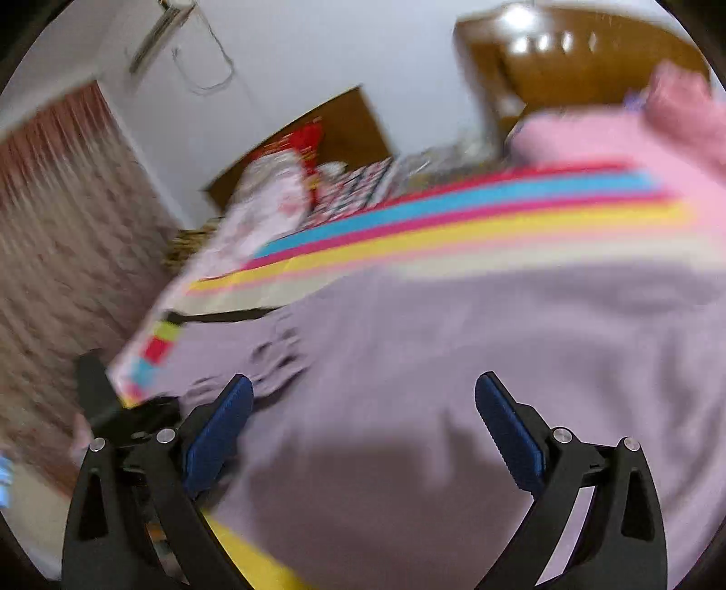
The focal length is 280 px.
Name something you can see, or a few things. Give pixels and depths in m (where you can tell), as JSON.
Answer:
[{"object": "curtain", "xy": [68, 226]}, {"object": "lilac pants", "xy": [453, 363], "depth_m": 0.181}]

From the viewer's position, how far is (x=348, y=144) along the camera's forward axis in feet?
4.679

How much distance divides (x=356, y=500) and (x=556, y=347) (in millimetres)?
159

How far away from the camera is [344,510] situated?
0.144 m

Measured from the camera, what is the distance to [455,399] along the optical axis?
16.0cm

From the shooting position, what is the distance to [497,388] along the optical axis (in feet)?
0.308

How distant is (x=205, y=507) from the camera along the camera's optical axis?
0.176 m

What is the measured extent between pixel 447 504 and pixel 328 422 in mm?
105

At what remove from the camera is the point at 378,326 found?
0.243 meters

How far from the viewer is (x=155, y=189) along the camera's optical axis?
183.6cm

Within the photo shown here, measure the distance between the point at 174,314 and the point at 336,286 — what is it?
1.669ft

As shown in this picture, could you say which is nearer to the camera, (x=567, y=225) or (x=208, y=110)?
(x=567, y=225)

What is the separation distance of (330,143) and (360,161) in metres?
0.211

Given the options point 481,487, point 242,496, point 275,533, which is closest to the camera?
point 481,487

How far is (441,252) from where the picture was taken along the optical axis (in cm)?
30.7

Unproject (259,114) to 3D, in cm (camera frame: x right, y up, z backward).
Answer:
(-65.8, 116.7, -139.3)

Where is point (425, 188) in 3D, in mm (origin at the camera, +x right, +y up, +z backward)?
(255, 472, -1096)

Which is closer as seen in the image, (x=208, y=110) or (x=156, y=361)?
(x=156, y=361)
